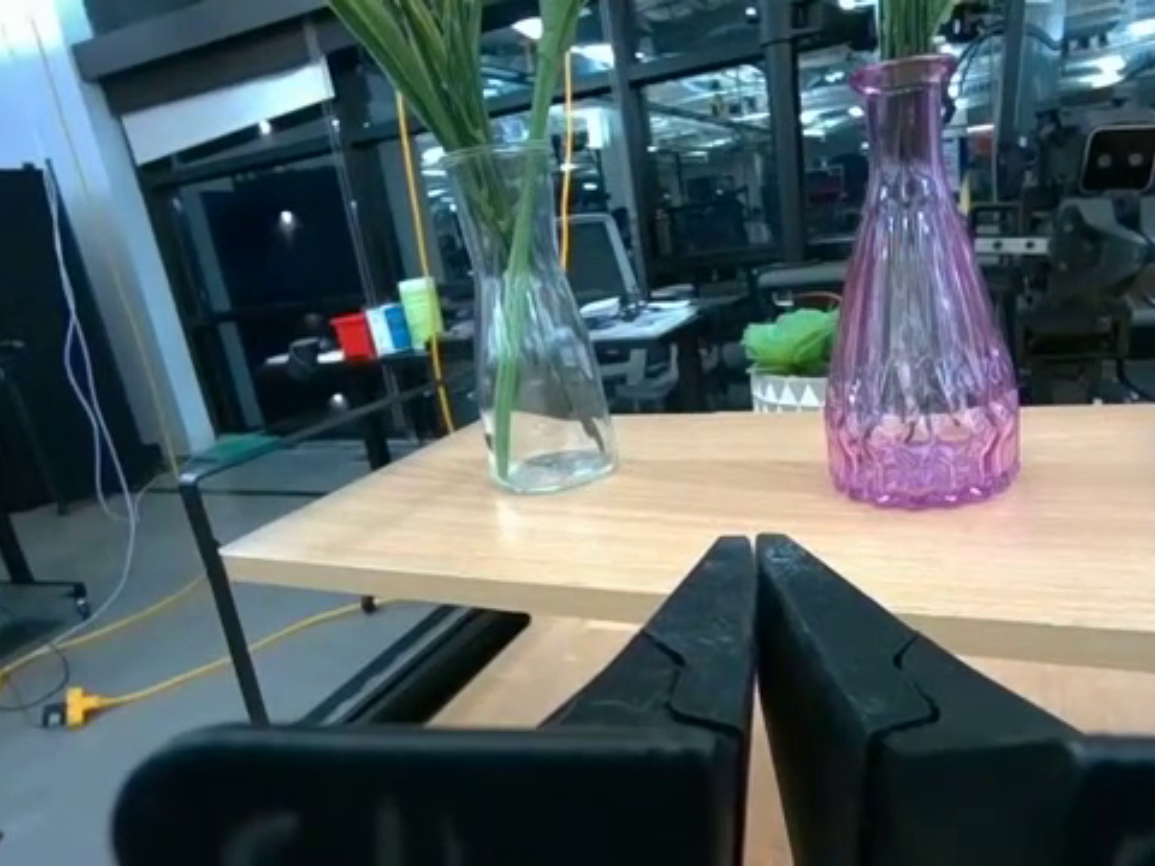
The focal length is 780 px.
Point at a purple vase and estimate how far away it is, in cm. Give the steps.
Pixel: (920, 383)
Edges: (911, 59), (924, 506)
Span in pixels = √((924 - 911)² + (506 - 59)²) = 447 px
True span ≈ 14.6 cm
Distance = focal length · true span / span in pixels = 780 · 14.6 / 447 = 25.5 cm
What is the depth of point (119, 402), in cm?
385.2
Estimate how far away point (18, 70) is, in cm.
347.8
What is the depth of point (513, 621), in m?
0.530
